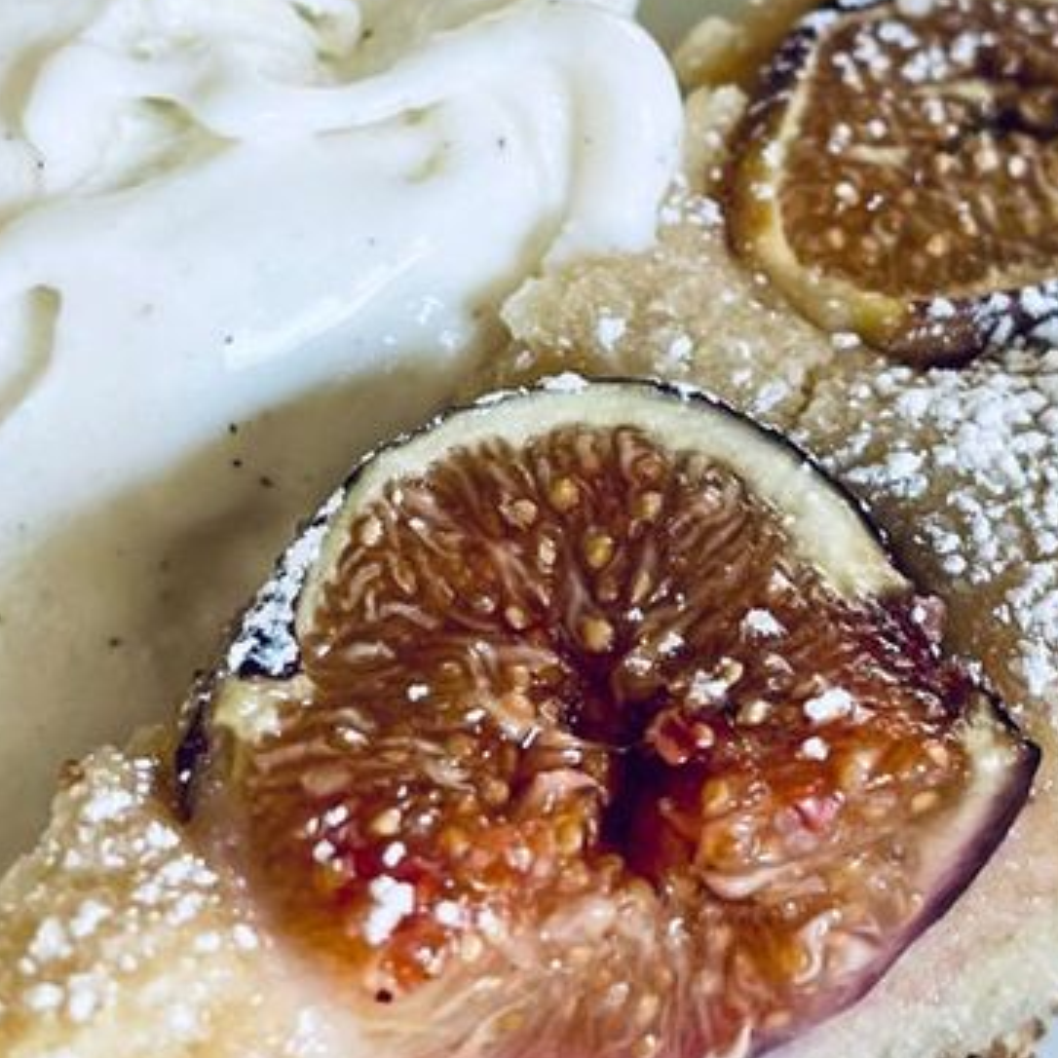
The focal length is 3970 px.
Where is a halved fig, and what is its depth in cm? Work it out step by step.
Location: (591, 755)
Edges: (194, 837), (971, 679)
Apparent size = √((971 − 194)² + (837 − 679)²) = 793 px
Real size ≈ 3.8 cm
Depth = focal length × real size / apparent size = 3970 × 3.8 / 793 = 19.0 cm
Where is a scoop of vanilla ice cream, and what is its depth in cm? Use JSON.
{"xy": [80, 299], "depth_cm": 20.5}
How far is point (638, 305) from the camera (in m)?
0.215
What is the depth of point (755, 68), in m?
0.235
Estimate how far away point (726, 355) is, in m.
0.213
